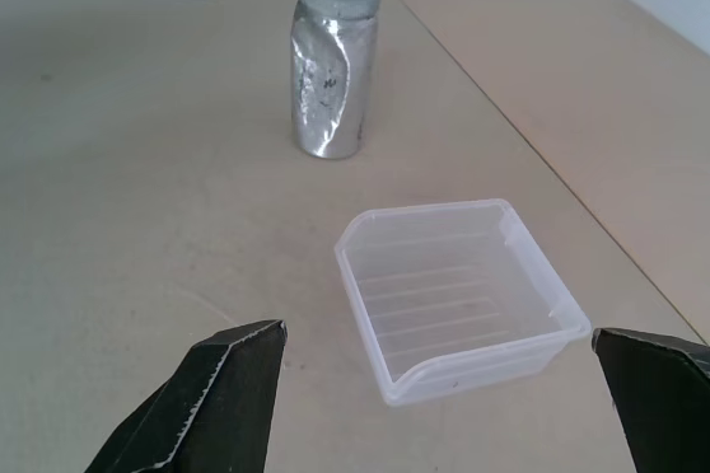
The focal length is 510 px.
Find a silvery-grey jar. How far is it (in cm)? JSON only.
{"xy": [335, 15], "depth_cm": 29.6}
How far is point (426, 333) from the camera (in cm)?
28.6
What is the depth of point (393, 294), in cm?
30.1
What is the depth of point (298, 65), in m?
0.322
